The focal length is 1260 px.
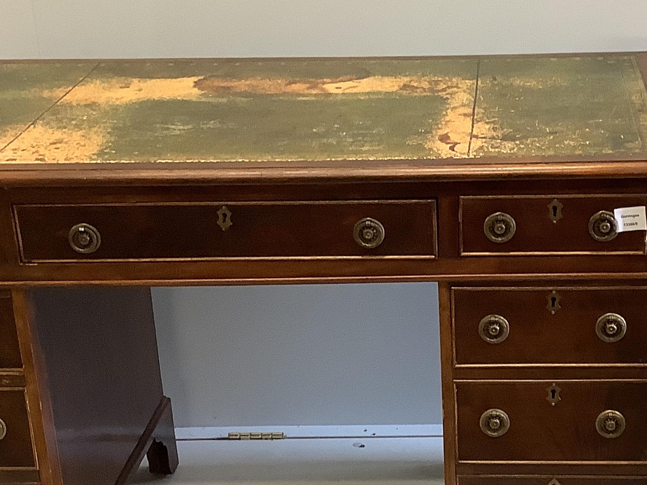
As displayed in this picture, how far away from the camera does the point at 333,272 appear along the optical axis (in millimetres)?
1806

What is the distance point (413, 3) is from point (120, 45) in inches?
22.5

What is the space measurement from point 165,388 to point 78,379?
63 cm

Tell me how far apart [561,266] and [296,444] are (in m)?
1.12

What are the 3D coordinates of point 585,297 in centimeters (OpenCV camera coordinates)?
(37, 8, 177)

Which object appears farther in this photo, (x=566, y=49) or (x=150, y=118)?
(x=566, y=49)

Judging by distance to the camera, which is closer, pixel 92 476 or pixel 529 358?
pixel 529 358

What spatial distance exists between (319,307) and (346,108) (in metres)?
0.74

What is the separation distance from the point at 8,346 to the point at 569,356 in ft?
2.71

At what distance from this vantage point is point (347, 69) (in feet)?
7.18

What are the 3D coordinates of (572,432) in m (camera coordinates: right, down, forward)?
(0.37, 0.28, 1.84)

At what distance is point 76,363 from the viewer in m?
2.11

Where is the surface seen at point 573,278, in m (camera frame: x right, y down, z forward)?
(0.35, 0.05, 1.76)

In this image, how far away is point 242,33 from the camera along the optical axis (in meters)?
2.45

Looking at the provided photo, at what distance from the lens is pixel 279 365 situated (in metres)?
2.69

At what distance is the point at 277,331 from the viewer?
266cm

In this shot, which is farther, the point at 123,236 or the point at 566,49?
the point at 566,49

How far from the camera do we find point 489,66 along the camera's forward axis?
2168mm

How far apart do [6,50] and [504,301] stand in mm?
1221

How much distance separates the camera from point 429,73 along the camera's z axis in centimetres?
214

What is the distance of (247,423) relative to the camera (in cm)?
275
